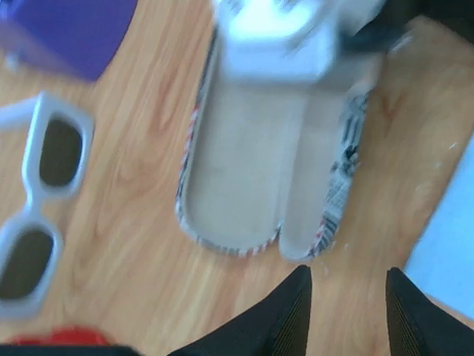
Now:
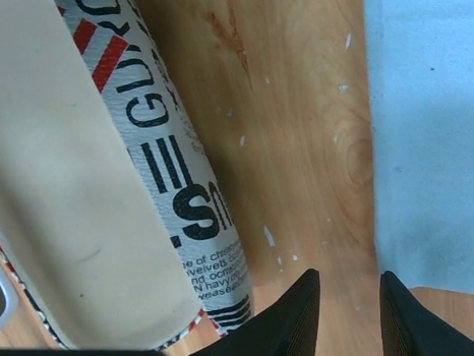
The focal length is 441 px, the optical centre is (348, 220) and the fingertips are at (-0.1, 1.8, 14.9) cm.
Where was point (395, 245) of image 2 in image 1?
[420, 263]
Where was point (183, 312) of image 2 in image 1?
[257, 237]
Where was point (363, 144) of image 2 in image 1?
[433, 197]
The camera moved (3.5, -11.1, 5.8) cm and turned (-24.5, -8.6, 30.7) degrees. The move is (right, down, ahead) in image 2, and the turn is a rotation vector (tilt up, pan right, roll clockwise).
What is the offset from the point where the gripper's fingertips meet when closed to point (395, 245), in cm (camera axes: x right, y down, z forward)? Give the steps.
Match in image 1: (420, 263)
Lens distortion: small
Without the rotation = (420, 263) rotated by (24.5, 8.6, -30.7) degrees = (455, 7)
Disparity in y = 7 - 245 = -238 px
Pixels from centre = 7 - 220 = -213 px
Depth = (focal length * move down - pixels from centre * move ahead) / disparity = (441 * (-11.1) - (-213) * 5.8) / (-238) = (-4895.1 - (-1235.4)) / (-238) = -3659.7 / (-238) = 15.4 cm
Right of the camera = (x - centre x) * depth / focal length = (395 - 348) * 15.4 / 441 = 1.6 cm
Down from the camera = (y - centre y) * depth / focal length = (245 - 220) * 15.4 / 441 = 0.9 cm
From the fingertips = (right, down, depth) - fingertips = (1.6, 0.9, 15.4) - (-0.1, 1.8, 14.9) = (1.7, -0.9, 0.5) cm
Between the fingers? maybe
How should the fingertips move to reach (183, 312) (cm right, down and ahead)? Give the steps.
Match in image 1: (257, 237)
Lens distortion: small
Without the rotation = (257, 237) rotated by (24.5, 8.6, -30.7) degrees = (290, 80)
Disparity in y = 80 - 312 = -232 px
Pixels from centre = 80 - 220 = -140 px
Depth = (focal length * move down - pixels from centre * move ahead) / disparity = (441 * (-11.1) - (-140) * 5.8) / (-232) = (-4895.1 - (-812)) / (-232) = -4083.1 / (-232) = 17.6 cm
Right of the camera = (x - centre x) * depth / focal length = (183 - 348) * 17.6 / 441 = -6.6 cm
Down from the camera = (y - centre y) * depth / focal length = (312 - 220) * 17.6 / 441 = 3.7 cm
From the fingertips = (right, down, depth) - fingertips = (-6.6, 3.7, 17.6) - (-0.1, 1.8, 14.9) = (-6.5, 1.9, 2.7) cm
Between the fingers? no
